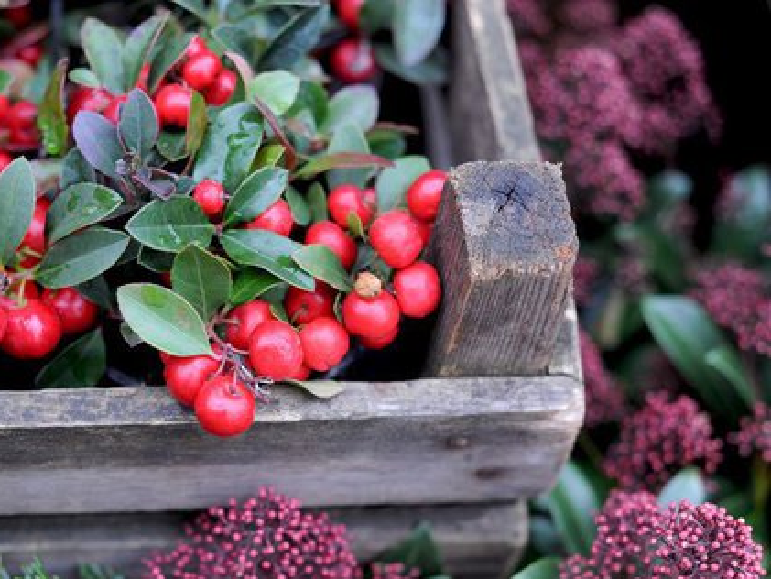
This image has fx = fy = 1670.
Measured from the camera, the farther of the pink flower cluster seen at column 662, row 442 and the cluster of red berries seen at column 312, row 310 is the pink flower cluster.
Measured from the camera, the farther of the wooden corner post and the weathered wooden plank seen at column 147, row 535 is the weathered wooden plank.
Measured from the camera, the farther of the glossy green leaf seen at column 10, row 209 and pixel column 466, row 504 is pixel column 466, row 504.
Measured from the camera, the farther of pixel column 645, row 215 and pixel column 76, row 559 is pixel column 645, row 215.
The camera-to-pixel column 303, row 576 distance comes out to 0.351m.
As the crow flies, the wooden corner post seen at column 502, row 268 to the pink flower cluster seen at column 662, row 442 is 0.099m.
